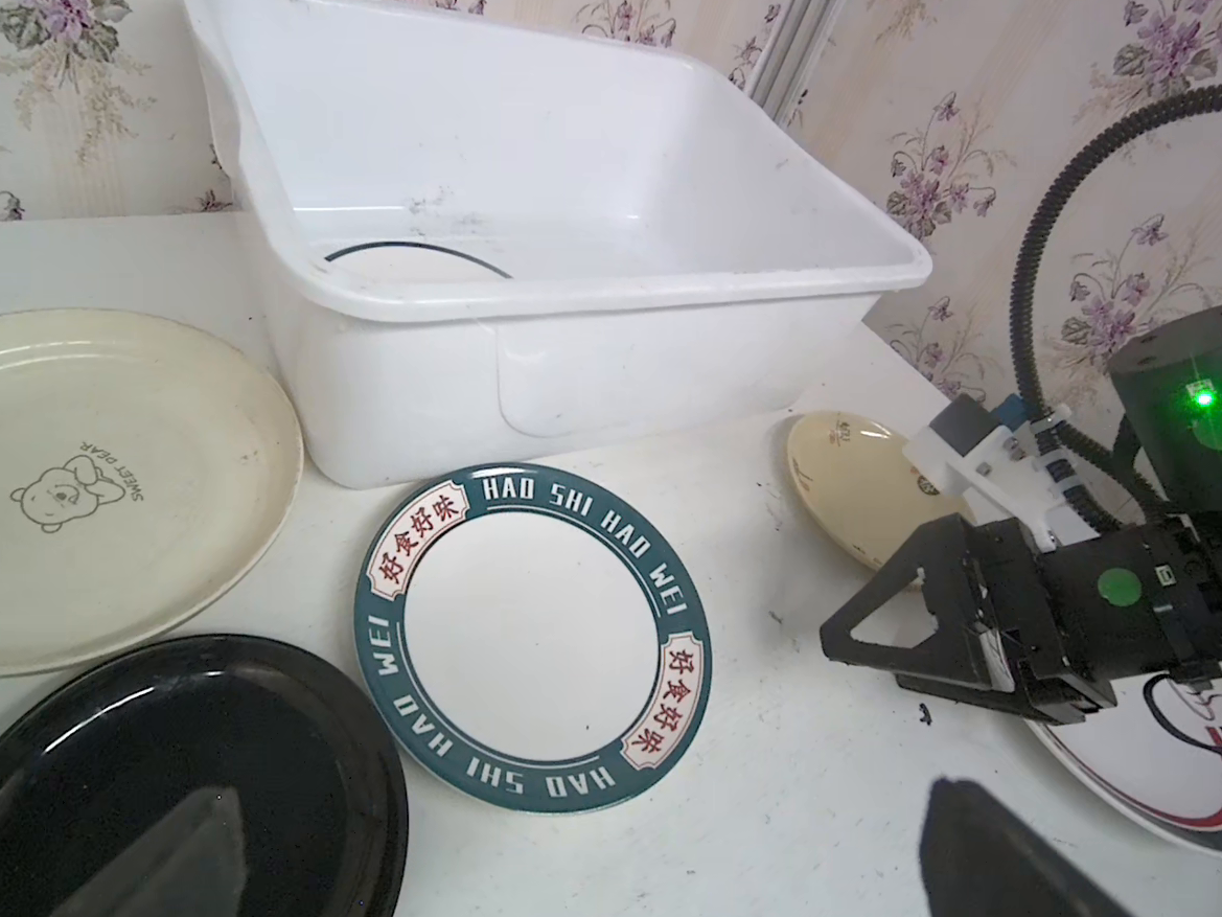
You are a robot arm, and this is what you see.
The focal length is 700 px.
**Tell me the width of the lettered plate at column 534, row 647 in the real world. I need it in mm. No need to be exact. Answer in a sentence.**
The span of the lettered plate at column 534, row 647 from edge to edge is 178 millimetres.

**Measure the straight-line distance from the plastic bin at column 562, row 255 to the cream plate at column 26, row 490. I need it in mm. No need to be exact. Answer in a sentence.**
distance from the plastic bin at column 562, row 255 to the cream plate at column 26, row 490 is roughly 411 millimetres

